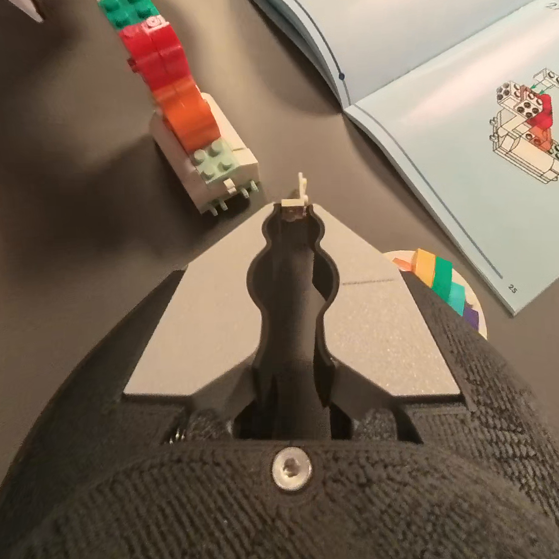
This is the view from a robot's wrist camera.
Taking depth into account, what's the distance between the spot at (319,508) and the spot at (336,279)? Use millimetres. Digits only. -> 54
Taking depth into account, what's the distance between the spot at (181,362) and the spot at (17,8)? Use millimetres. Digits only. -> 227
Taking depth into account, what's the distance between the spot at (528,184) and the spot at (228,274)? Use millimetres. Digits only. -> 155
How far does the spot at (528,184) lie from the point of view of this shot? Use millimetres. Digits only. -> 154
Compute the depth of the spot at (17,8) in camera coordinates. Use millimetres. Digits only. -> 171
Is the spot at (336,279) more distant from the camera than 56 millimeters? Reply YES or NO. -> YES
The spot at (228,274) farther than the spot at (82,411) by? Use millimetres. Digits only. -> 29
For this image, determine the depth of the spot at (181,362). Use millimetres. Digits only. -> 74
